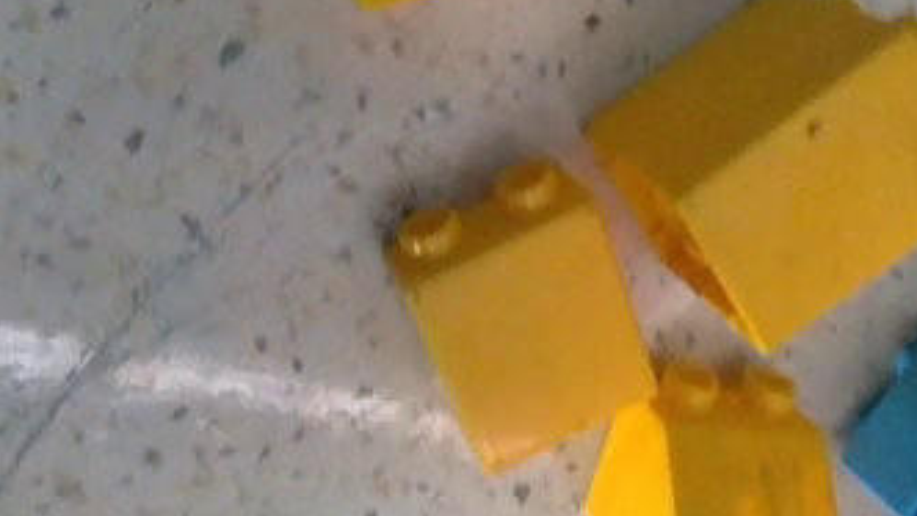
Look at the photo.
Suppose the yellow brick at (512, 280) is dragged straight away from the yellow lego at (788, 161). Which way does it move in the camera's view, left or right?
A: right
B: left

B

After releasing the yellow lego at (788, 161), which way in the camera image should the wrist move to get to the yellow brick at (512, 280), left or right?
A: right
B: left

B

